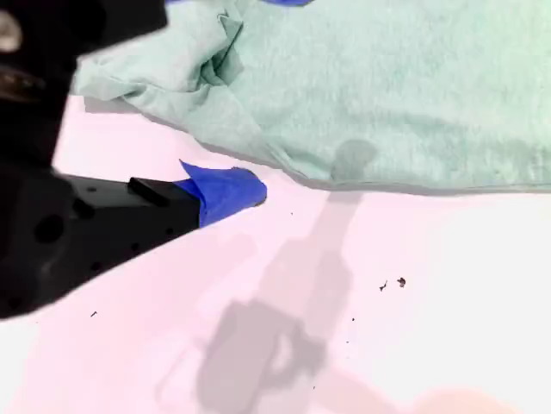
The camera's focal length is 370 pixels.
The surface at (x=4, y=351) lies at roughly 8.5 inches from the camera.
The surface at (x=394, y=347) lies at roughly 4.8 inches from the camera.
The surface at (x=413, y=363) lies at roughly 4.6 inches from the camera.
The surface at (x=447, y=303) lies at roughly 4.5 inches from the camera.
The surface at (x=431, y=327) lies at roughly 4.6 inches from the camera.
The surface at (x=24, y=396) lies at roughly 8.0 inches from the camera.
